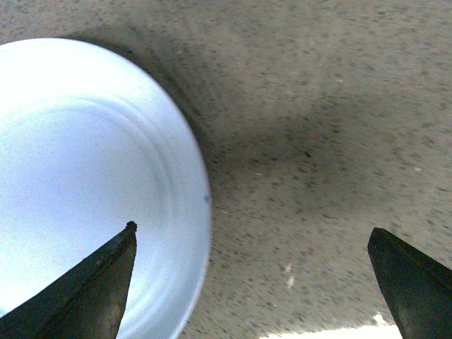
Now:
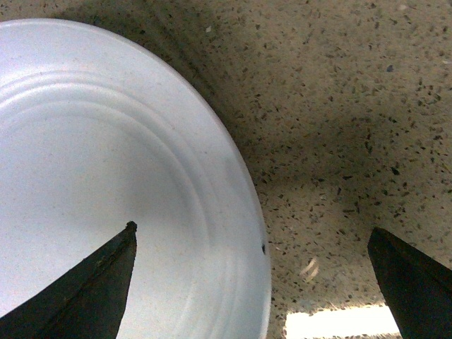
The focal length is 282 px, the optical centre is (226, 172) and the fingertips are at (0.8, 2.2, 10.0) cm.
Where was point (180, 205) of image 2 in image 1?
[151, 178]
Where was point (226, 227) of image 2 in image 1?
[185, 193]
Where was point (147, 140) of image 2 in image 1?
[128, 129]
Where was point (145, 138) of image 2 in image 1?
[127, 128]
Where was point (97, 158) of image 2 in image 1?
[90, 143]
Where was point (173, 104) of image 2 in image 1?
[149, 102]
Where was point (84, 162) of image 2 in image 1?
[80, 146]
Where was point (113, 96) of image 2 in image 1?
[105, 95]
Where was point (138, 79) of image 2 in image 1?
[125, 83]
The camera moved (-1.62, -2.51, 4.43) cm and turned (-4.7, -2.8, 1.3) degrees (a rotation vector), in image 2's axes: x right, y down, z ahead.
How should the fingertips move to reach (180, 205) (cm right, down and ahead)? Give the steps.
Same point in image 1: (151, 178)
Lens distortion: small
With the camera's turn undone = (151, 178) rotated by (4.7, 2.8, -1.3) degrees = (165, 156)
Disparity in y = 156 - 205 = -49 px
Pixels from centre = 156 - 172 = -16 px
Depth = (focal length * move down - pixels from centre * move ahead) / disparity = (282 * (-2.51) - (-16) * 4.43) / (-49) = (-707.82 - (-70.88)) / (-49) = -636.94 / (-49) = 13.0 cm
Right of the camera = (x - centre x) * depth / focal length = (180 - 226) * 13.0 / 282 = -2.1 cm
Down from the camera = (y - centre y) * depth / focal length = (205 - 172) * 13.0 / 282 = 1.5 cm
Offset = (right, down, depth) - fingertips = (-2.1, 1.5, 13.0) - (0.8, 2.2, 10.0) = (-2.9, -0.7, 3.0) cm
Is that point where the fingertips would close? no
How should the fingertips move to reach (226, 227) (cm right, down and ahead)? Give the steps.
Same point in image 1: (185, 193)
Lens distortion: small
With the camera's turn undone = (185, 193) rotated by (4.7, 2.8, -1.3) degrees = (199, 171)
Disparity in y = 171 - 227 = -56 px
Pixels from centre = 171 - 172 = -1 px
Depth = (focal length * move down - pixels from centre * move ahead) / disparity = (282 * (-2.51) - (-1) * 4.43) / (-56) = (-707.82 - (-4.43)) / (-56) = -703.39 / (-56) = 12.6 cm
Right of the camera = (x - centre x) * depth / focal length = (226 - 226) * 12.6 / 282 = 0.0 cm
Down from the camera = (y - centre y) * depth / focal length = (227 - 172) * 12.6 / 282 = 2.5 cm
Offset = (right, down, depth) - fingertips = (0.0, 2.5, 12.6) - (0.8, 2.2, 10.0) = (-0.8, 0.3, 2.6) cm
Is that point where the fingertips would close? no
